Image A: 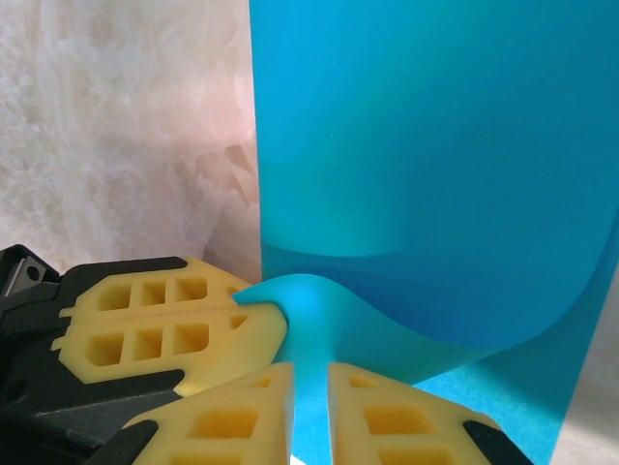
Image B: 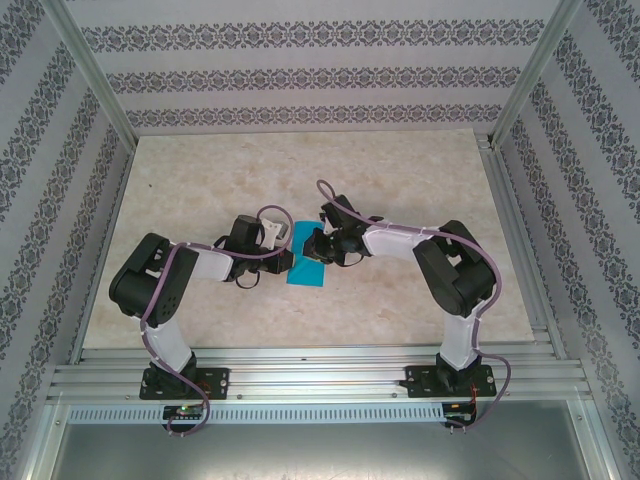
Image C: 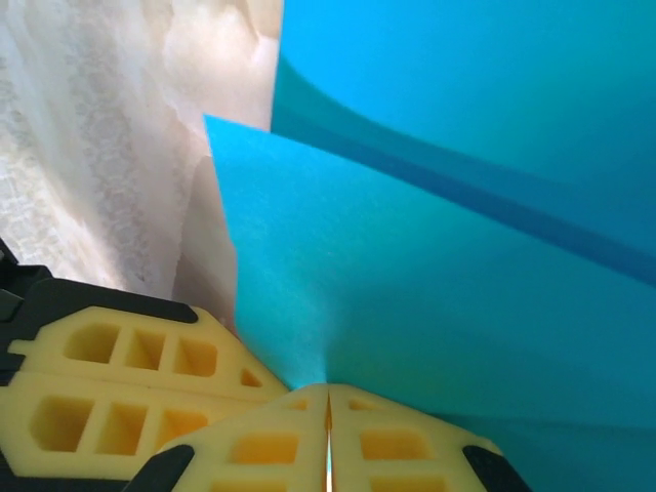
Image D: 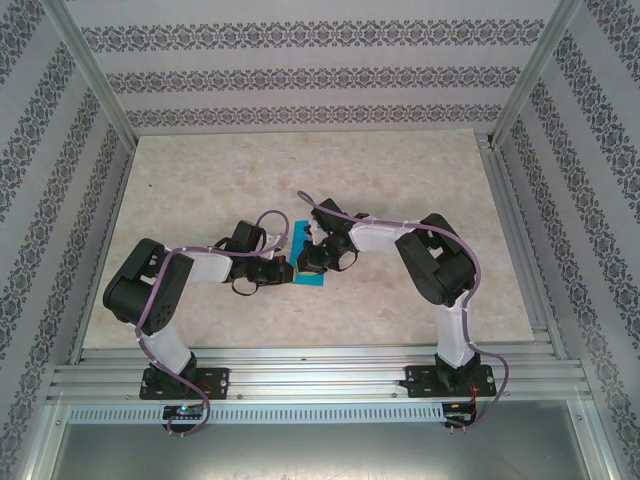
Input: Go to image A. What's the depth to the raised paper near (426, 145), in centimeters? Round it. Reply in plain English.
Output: Close to 9 cm.
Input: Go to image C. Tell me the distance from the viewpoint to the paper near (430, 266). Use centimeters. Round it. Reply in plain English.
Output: Approximately 6 cm.
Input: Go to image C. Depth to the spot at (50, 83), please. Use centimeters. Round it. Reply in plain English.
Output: About 14 cm.
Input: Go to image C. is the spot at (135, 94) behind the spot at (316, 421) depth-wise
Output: yes
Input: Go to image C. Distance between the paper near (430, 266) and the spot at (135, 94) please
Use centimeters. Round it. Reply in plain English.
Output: About 9 cm.
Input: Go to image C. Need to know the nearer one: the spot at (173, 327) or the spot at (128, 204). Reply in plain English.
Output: Closer: the spot at (173, 327)
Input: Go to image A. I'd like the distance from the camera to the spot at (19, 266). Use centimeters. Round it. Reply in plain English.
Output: Roughly 13 cm from the viewpoint.
